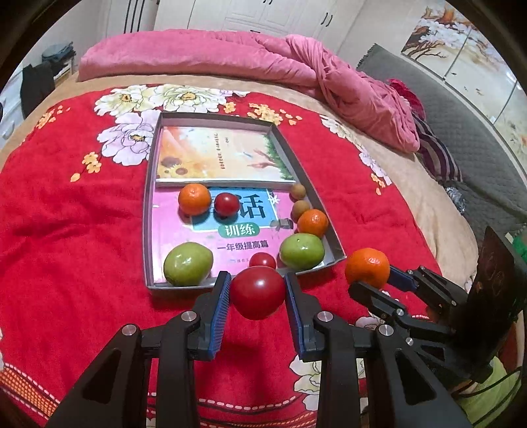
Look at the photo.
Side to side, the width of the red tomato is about 0.032m.
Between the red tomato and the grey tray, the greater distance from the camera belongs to the grey tray.
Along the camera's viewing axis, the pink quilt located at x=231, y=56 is 0.513m out.
